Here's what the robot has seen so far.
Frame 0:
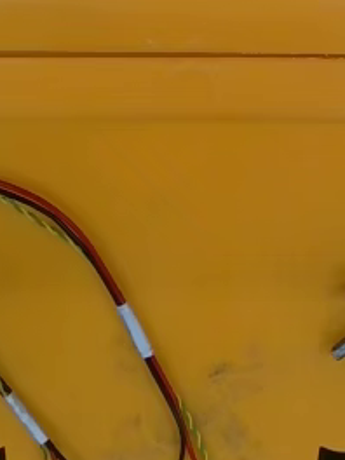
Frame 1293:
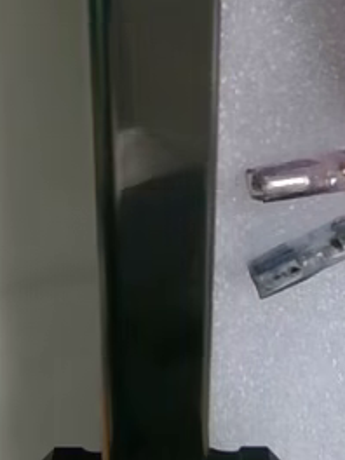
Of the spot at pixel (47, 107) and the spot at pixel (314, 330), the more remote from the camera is the spot at pixel (314, 330).
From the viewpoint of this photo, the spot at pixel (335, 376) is 15.5 cm away.
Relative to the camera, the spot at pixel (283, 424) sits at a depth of 15.6 cm.
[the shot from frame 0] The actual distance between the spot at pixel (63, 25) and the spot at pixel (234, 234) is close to 11.2 cm.
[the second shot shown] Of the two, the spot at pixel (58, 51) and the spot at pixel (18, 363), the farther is the spot at pixel (18, 363).
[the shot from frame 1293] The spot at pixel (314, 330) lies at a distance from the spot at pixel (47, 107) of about 7.5 cm.
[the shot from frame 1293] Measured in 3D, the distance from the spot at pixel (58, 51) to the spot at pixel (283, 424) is 9.7 cm.
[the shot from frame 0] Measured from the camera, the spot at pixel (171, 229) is 23.9 cm away.
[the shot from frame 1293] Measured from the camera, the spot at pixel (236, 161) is 12.0 cm away.
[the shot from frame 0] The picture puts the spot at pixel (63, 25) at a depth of 14.9 cm.
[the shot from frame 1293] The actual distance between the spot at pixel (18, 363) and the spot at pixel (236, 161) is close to 5.2 cm.
